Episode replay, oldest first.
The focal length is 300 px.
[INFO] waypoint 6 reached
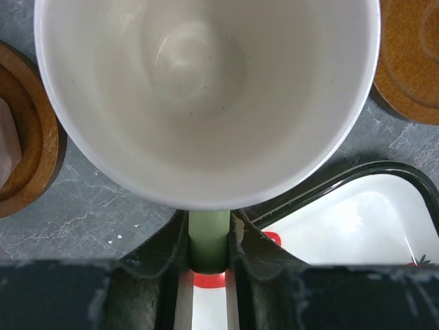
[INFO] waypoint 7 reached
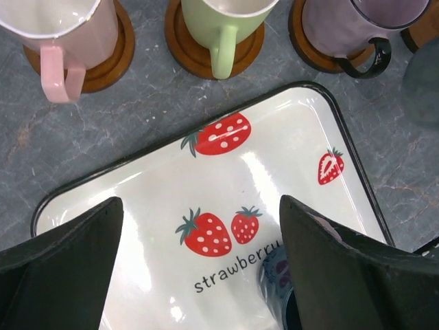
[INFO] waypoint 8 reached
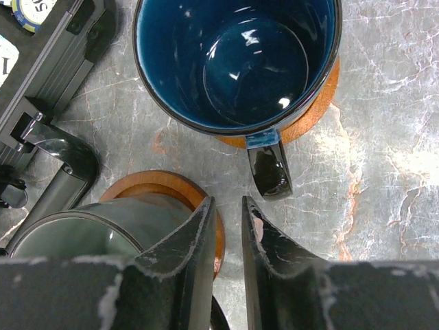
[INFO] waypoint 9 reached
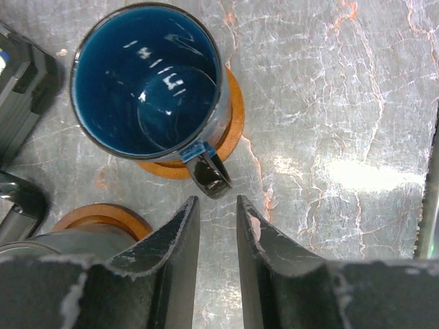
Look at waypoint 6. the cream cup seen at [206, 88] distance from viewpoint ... 152 millimeters.
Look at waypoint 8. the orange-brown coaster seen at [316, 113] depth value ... 197 millimeters.
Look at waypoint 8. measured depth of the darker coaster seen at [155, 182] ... 224 millimeters.
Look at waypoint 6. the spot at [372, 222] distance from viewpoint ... 202 millimeters.
